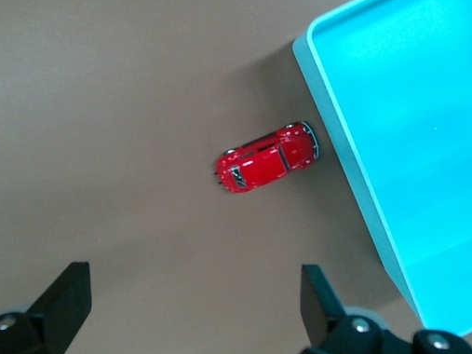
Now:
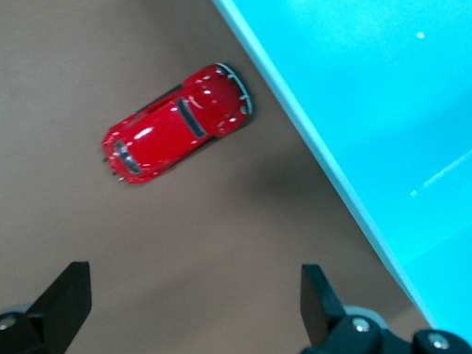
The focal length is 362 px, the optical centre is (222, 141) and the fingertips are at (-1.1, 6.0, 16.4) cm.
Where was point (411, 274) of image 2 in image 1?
[409, 274]
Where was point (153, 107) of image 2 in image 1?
[259, 147]
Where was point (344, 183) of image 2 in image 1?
[377, 206]
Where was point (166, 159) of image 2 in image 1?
[262, 181]
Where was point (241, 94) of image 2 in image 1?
[314, 144]
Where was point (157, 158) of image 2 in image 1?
[257, 180]
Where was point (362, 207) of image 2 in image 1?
[386, 223]
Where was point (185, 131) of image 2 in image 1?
[279, 166]
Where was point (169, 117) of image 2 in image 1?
[270, 156]
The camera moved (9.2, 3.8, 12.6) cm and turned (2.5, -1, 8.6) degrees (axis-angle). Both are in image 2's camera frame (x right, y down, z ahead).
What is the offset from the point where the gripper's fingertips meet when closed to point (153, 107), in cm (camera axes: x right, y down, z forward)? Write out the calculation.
Match in image 1: (259, 147)
Lens distortion: small
Without the rotation = (259, 147) rotated by (-2.5, 1, -8.6) degrees = (267, 157)
Parallax in x = 267 − 153 = 114 px
Pixels from centre = 267 − 222 = 45 px
Depth = (focal length × move right − pixels from centre × move ahead) / parallax = (362 × 9.2 − 45 × 12.6) / 114 = (3330.4 − 567) / 114 = 2763.4 / 114 = 24.2 cm
Right of the camera = (x − centre x) × depth / focal length = (153 − 222) × 24.2 / 362 = -4.6 cm
Down from the camera = (y − centre y) × depth / focal length = (107 − 141) × 24.2 / 362 = -2.3 cm
From the fingertips = (right, down, depth) − fingertips = (-4.6, -2.3, 24.2) − (-1.1, 6.0, 16.4) = (-3.5, -8.3, 7.8) cm
Would the fingertips close on that exact spot? no
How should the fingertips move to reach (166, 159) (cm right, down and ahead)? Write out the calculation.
Match in image 1: (262, 181)
Lens distortion: small
Without the rotation = (262, 181) rotated by (-2.5, 1, -8.6) degrees = (275, 190)
Parallax in x = 275 − 166 = 109 px
Pixels from centre = 275 − 222 = 53 px
Depth = (focal length × move right − pixels from centre × move ahead) / parallax = (362 × 9.2 − 53 × 12.6) / 109 = (3330.4 − 667.8) / 109 = 2662.6 / 109 = 24.4 cm
Right of the camera = (x − centre x) × depth / focal length = (166 − 222) × 24.4 / 362 = -3.8 cm
Down from the camera = (y − centre y) × depth / focal length = (159 − 141) × 24.4 / 362 = 1.2 cm
From the fingertips = (right, down, depth) − fingertips = (-3.8, 1.2, 24.4) − (-1.1, 6.0, 16.4) = (-2.7, -4.8, 8.0) cm
Would the fingertips close on that exact spot? no
